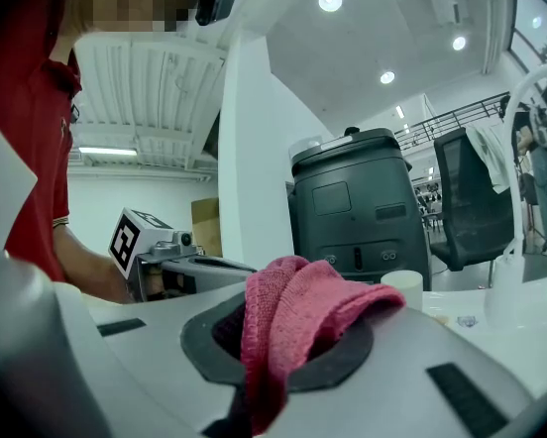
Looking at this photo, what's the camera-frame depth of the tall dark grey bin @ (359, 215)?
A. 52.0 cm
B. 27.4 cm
A

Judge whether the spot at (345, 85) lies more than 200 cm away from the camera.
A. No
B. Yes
B

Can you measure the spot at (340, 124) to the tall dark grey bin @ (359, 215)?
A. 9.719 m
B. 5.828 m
B

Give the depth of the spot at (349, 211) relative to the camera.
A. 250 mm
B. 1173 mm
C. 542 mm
C

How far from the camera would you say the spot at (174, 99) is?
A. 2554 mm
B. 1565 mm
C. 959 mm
B

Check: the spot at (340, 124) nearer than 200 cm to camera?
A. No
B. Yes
A

